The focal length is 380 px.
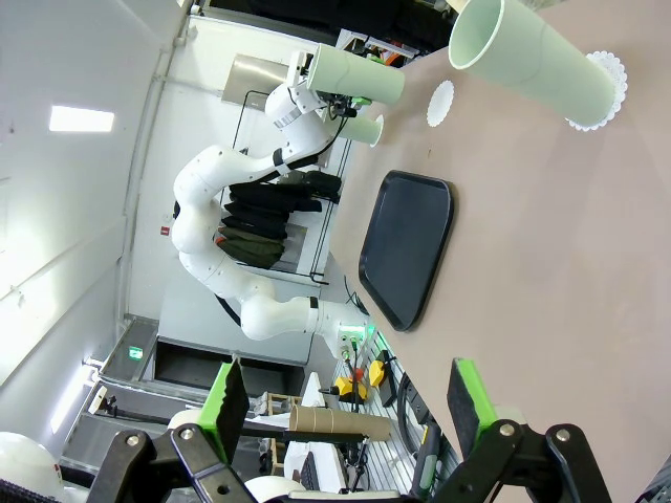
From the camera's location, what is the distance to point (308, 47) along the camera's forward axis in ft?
12.974

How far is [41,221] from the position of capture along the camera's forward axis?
2194mm

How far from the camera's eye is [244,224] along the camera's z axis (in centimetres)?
425.7

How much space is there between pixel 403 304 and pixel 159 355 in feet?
15.099

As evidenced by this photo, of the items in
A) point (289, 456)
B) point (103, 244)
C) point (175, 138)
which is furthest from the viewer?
point (175, 138)

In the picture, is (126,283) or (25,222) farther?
(126,283)

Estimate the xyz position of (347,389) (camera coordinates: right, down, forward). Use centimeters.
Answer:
(2.8, 38.0, 107.7)

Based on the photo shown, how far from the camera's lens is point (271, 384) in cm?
485.1

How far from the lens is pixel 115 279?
3979mm

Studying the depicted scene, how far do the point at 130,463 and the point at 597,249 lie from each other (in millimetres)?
369

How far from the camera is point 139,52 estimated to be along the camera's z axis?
3036mm

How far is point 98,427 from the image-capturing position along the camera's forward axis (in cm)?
297.0

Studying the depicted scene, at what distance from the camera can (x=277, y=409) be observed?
362.3 centimetres

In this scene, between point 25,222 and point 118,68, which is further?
point 118,68

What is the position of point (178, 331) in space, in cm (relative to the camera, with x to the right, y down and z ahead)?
(-203.0, 91.0, 450.3)

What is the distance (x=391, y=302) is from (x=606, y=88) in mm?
521

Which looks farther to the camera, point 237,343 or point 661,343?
point 237,343

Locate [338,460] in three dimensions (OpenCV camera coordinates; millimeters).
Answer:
(1, 610, 1048)

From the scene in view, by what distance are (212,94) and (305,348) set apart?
3.415m

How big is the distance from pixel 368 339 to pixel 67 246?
287.6cm

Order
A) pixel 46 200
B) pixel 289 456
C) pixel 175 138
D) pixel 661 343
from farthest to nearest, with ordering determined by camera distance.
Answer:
1. pixel 175 138
2. pixel 46 200
3. pixel 289 456
4. pixel 661 343

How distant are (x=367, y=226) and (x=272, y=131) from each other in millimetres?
3632

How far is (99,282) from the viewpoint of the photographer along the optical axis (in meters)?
3.511
